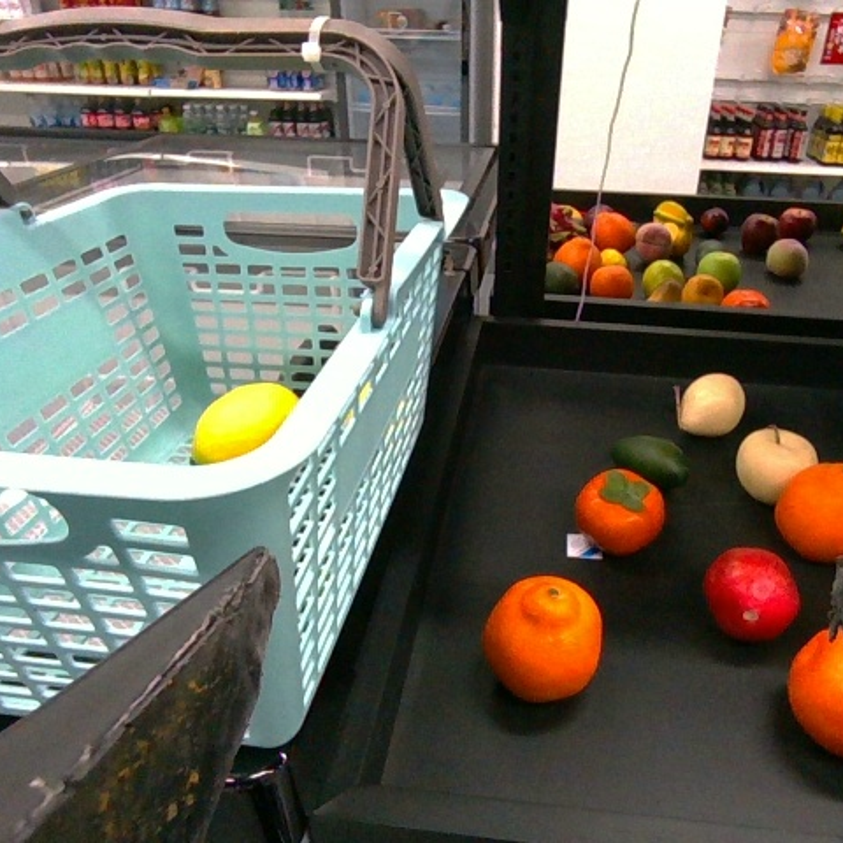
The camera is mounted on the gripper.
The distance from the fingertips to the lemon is 41.4 cm.
